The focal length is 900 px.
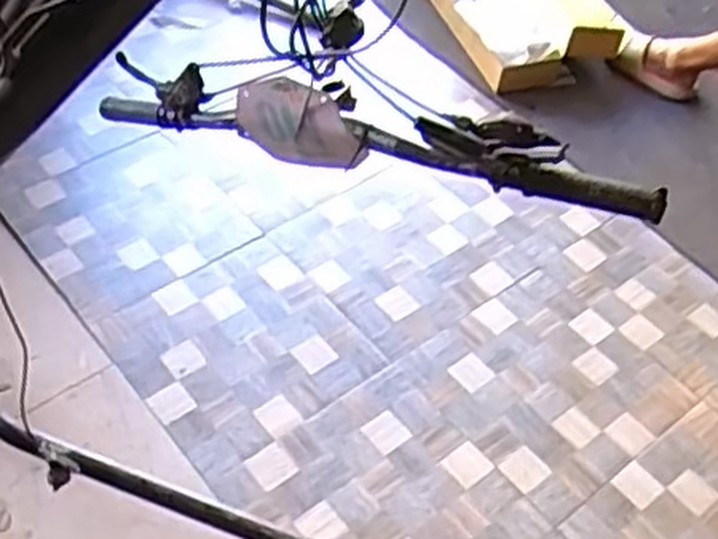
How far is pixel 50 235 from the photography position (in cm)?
172.9

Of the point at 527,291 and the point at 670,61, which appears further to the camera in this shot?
the point at 670,61

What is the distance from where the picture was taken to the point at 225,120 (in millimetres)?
1048

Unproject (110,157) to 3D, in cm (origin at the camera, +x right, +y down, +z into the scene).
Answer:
(-52.1, -23.6, 188.9)

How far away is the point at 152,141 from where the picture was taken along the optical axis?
1.91 metres

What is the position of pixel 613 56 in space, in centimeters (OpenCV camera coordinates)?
(59.4, -49.8, 211.2)

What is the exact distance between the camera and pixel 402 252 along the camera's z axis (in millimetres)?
1782

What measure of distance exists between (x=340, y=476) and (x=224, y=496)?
0.621ft

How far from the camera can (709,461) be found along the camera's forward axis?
60.05 inches

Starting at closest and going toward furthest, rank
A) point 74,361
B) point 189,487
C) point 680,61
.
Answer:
point 189,487 < point 74,361 < point 680,61

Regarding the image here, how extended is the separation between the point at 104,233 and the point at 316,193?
1.409 feet

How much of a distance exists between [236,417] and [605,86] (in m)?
1.20

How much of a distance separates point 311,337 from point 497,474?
408 mm

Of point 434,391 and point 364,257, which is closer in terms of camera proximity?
point 434,391

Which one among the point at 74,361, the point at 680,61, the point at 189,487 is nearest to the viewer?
the point at 189,487

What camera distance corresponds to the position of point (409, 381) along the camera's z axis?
5.241 ft

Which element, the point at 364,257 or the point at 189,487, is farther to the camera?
the point at 364,257

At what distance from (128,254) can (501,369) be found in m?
0.74

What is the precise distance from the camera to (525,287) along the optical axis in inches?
68.83

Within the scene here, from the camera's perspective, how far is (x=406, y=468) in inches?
58.43

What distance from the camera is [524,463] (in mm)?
1505

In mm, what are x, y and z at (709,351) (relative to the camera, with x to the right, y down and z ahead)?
(644, 151, 1674)

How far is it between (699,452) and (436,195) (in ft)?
2.30
